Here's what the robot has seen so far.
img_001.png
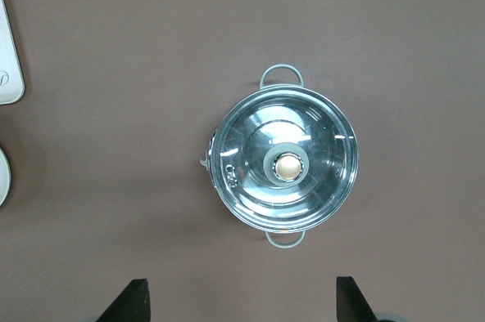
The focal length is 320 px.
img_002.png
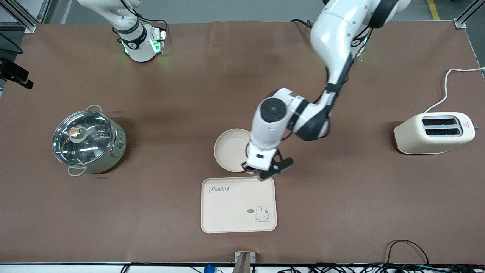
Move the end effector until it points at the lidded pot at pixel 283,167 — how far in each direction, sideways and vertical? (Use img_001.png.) right: 4.1 cm, up: 2.5 cm
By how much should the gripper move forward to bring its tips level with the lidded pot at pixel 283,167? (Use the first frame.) approx. 30.0 cm
